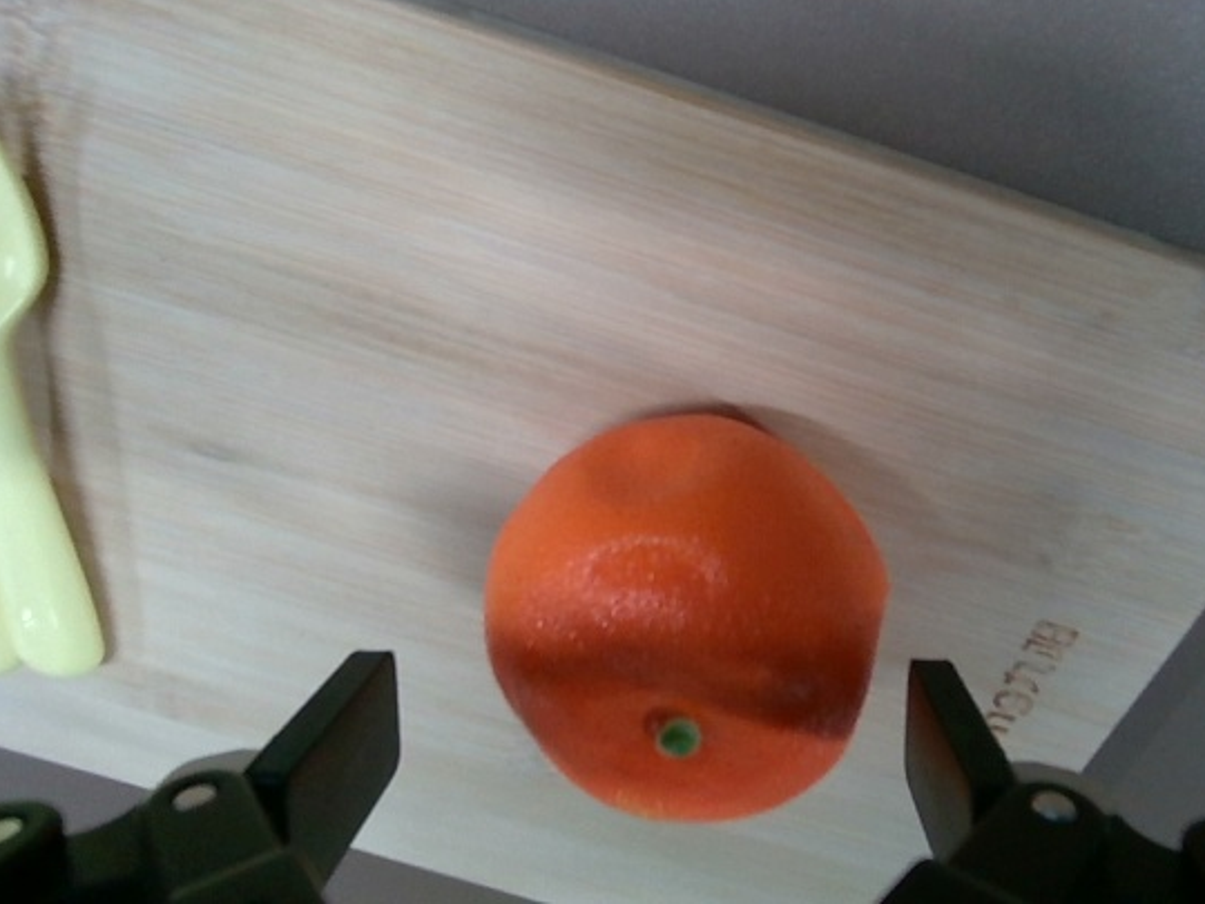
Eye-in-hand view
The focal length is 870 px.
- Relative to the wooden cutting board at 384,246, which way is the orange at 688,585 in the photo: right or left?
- right
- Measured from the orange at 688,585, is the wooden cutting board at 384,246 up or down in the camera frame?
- up
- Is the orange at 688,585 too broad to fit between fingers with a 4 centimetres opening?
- yes
